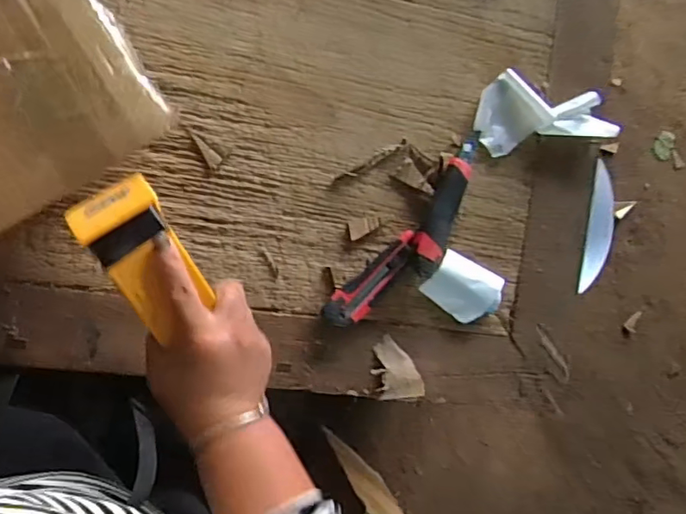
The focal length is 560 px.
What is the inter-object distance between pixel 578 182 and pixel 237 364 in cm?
47.1

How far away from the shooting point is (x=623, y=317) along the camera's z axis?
156.8cm

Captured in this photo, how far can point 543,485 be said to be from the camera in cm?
150.1

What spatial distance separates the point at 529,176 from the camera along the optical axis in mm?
679

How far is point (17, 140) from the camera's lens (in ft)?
1.217

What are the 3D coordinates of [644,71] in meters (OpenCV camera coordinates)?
(0.695, -0.437, 1.356)

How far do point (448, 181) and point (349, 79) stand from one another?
0.160 metres

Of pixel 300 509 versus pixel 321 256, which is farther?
pixel 321 256

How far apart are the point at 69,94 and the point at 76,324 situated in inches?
10.88

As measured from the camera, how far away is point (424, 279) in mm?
652

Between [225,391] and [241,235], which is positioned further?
[241,235]

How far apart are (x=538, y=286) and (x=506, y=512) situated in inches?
42.78

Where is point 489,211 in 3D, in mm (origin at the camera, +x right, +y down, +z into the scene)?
(168, -54, 667)

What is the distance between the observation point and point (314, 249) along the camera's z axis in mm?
622

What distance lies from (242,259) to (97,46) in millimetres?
277

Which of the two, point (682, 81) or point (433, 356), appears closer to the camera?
point (433, 356)

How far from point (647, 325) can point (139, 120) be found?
1.520 meters

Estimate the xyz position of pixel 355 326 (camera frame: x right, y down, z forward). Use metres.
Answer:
(0.012, 0.079, 0.645)

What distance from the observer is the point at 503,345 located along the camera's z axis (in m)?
0.688

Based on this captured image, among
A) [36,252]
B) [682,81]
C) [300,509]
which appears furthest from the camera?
[682,81]

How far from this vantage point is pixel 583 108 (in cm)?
66.4

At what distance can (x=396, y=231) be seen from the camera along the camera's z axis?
63.7 centimetres

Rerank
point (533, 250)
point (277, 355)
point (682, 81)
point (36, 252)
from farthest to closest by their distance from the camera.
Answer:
point (682, 81) → point (533, 250) → point (277, 355) → point (36, 252)
